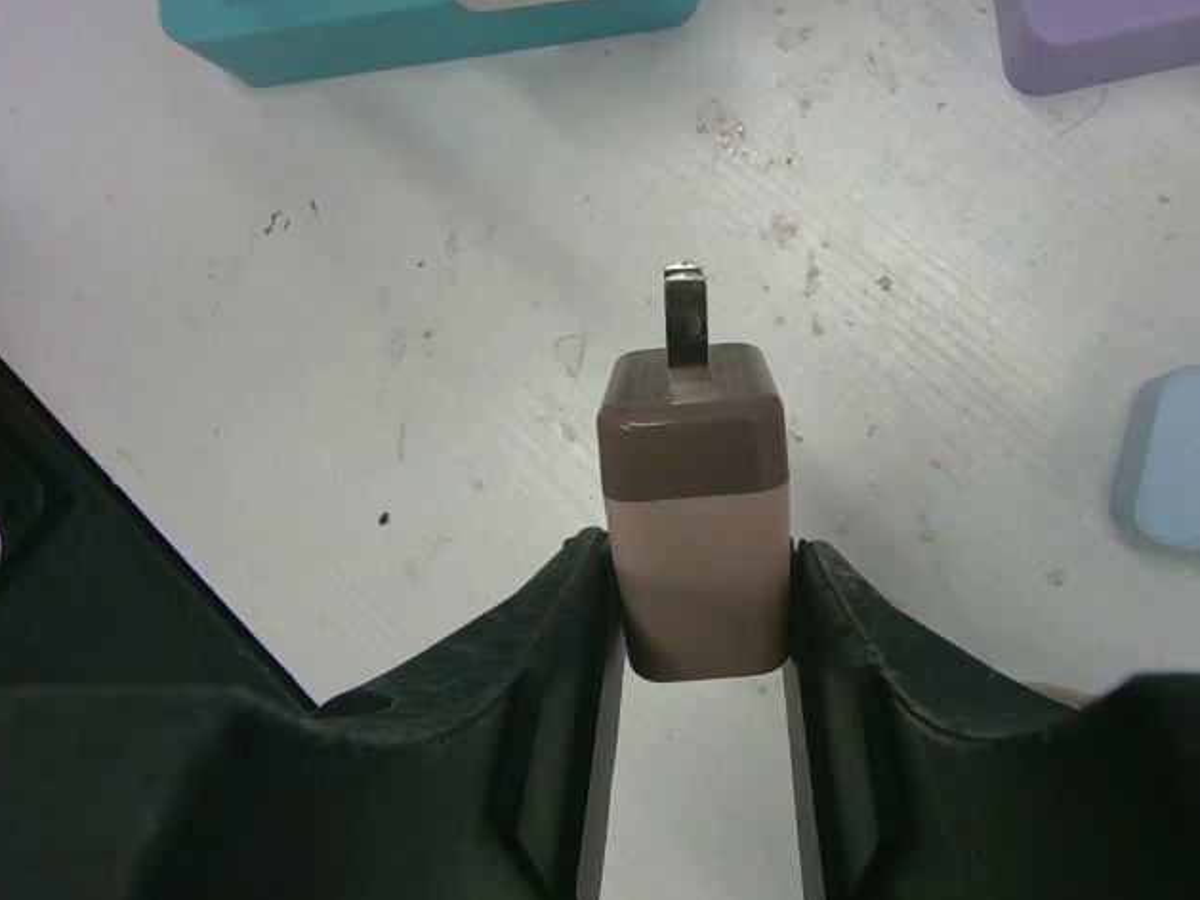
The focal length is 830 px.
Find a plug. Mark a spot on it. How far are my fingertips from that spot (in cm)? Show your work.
Where the fingertips would meet: pixel (704, 554), depth: about 14.9 cm
Plug: pixel (689, 416), depth: about 11.3 cm
Forward = object depth - fingertip depth = 11.3 - 14.9 = -3.6 cm
Right of the fingertips: about -0.1 cm
Down from the fingertips: about -2.3 cm
Total distance = sqrt(forward^2 + right^2 + down^2) = sqrt((-3.6)^2 + (-0.1)^2 + (-2.3)^2) = 4.3 cm
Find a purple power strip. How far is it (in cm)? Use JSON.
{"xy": [1082, 42], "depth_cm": 19.6}
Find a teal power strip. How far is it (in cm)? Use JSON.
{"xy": [279, 39], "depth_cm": 24.2}
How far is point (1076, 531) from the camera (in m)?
0.225
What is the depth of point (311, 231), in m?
0.270
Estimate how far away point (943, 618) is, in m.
0.233
